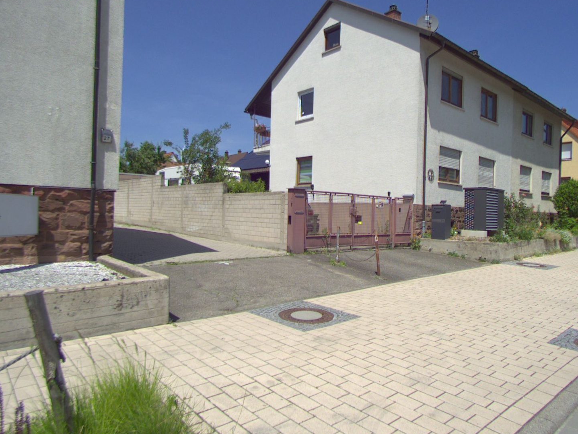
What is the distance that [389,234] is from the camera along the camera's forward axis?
1284 centimetres

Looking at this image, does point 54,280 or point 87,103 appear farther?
point 87,103

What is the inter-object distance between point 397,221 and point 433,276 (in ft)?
18.2

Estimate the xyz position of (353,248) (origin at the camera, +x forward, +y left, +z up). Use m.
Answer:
(11.91, -1.92, -0.90)

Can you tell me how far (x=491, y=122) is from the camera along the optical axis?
17320 millimetres

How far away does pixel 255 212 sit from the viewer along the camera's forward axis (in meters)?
11.6

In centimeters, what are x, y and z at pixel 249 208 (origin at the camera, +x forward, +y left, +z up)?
(1189, 117, 23)

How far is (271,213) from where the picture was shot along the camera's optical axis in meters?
11.1

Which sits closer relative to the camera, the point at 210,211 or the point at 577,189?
the point at 210,211

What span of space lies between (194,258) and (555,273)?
876cm

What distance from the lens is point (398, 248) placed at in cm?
1291

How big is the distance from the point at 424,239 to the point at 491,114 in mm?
8661

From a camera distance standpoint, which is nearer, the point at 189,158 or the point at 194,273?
the point at 194,273

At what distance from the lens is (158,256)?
8.93 metres

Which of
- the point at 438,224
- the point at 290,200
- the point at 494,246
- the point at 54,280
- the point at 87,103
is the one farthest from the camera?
the point at 438,224

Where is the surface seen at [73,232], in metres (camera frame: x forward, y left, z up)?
(6.88, 3.67, -0.26)

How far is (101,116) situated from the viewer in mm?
7100

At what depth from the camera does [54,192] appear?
6.65 m

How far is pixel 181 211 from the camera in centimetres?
1542

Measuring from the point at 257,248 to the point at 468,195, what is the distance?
393 inches

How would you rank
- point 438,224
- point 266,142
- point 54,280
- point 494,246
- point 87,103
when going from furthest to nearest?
point 266,142, point 438,224, point 494,246, point 87,103, point 54,280

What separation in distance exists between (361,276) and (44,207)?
6.00 metres

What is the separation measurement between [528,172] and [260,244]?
54.1 feet
